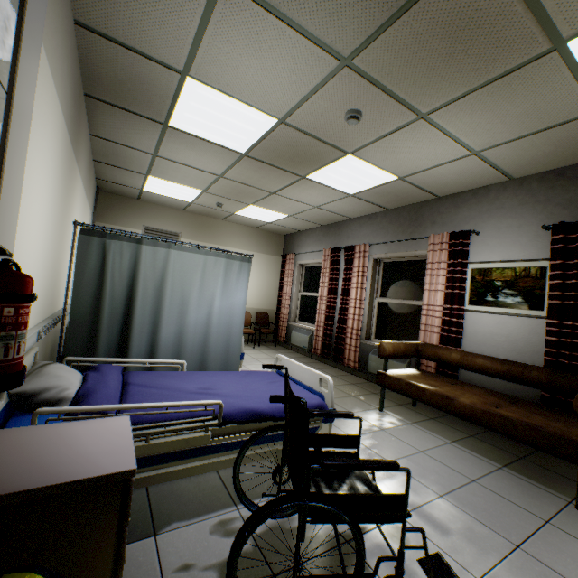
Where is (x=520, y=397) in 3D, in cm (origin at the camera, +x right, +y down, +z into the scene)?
(282, 133, 352)

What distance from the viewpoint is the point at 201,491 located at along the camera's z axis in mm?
2025

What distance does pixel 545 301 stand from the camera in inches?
134

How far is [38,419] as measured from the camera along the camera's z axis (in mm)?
1509

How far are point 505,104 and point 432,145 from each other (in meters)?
0.79

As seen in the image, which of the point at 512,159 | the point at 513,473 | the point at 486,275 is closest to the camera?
the point at 513,473

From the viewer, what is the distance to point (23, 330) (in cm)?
103

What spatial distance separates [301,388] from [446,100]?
9.37 feet

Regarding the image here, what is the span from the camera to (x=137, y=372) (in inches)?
94.5

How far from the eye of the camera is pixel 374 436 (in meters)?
3.18

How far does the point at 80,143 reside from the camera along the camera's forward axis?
3.20 metres

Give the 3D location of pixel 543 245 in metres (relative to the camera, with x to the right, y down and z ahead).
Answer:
(3.07, -0.53, 3.49)

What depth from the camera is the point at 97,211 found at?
633 centimetres

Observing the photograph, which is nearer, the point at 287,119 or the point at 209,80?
the point at 209,80

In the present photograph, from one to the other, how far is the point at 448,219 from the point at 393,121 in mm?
2256

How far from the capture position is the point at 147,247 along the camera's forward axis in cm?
304

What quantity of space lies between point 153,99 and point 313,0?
1939 mm

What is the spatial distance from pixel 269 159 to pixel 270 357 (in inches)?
169

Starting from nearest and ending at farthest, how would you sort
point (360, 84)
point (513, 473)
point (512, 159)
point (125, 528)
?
point (125, 528) → point (360, 84) → point (513, 473) → point (512, 159)

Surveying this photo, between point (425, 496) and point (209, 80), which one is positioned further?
point (209, 80)

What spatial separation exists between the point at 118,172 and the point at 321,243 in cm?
447

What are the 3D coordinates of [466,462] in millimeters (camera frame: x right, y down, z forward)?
(1735, 1700, 2826)

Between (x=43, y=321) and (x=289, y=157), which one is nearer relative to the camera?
(x=43, y=321)
